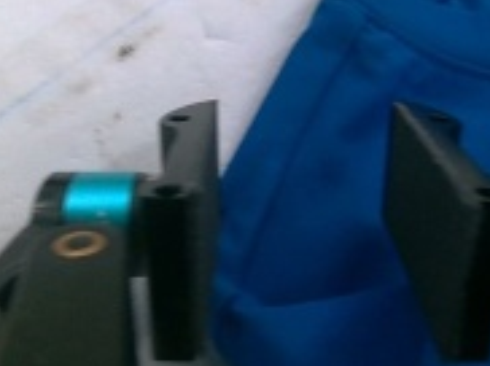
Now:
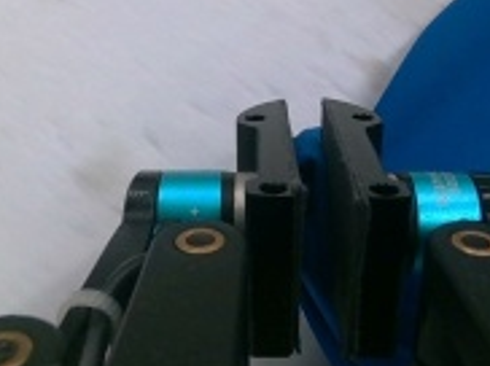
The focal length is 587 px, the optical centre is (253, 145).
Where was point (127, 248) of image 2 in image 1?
on the gripper
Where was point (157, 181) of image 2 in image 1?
on the gripper
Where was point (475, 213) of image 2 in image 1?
on the gripper
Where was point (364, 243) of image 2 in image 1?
on the gripper
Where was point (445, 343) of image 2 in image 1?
on the gripper
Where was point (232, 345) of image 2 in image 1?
on the gripper
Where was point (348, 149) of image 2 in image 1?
on the gripper
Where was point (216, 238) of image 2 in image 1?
on the gripper
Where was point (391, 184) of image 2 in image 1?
on the gripper
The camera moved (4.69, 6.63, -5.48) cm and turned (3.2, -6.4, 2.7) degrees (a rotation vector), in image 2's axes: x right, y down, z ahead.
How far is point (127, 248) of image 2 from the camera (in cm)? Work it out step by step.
In image 1: it moves with the camera, so can't triangulate
Estimated depth ≈ 8.1 cm
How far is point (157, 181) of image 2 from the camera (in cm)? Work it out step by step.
In image 1: it moves with the camera, so can't triangulate
Estimated depth ≈ 9.0 cm
